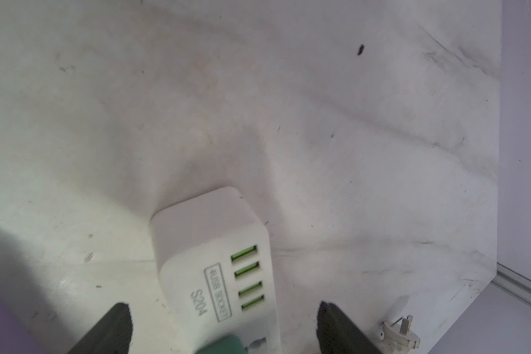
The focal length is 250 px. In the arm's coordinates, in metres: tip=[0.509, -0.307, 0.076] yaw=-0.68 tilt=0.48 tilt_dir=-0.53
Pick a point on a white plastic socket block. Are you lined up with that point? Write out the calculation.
White plastic socket block: pixel (209, 234)
Going straight down, the gripper lands at: (210, 283)
Offset right in the image ~ 0.002 m
Offset up in the image ~ 0.020 m
Image right, in the arm's axes = (cos(yaw), sin(yaw)) = (cos(-0.68), sin(-0.68)) = (0.778, -0.629)
Image up, in the arm's axes = (-sin(yaw), cos(yaw)) = (0.629, 0.778)
Move = offset right * image right + offset up * image up = 0.002 * (0.778, -0.629) + 0.020 * (0.629, 0.778) = (0.014, 0.014) m
Goal = tip + move = (0.509, -0.307) + (0.014, 0.014) = (0.523, -0.293) m
Distance to move = sqrt(0.014**2 + 0.014**2) = 0.01980 m
Lined up (within 0.02 m)? 0.01980 < 0.02, so yes
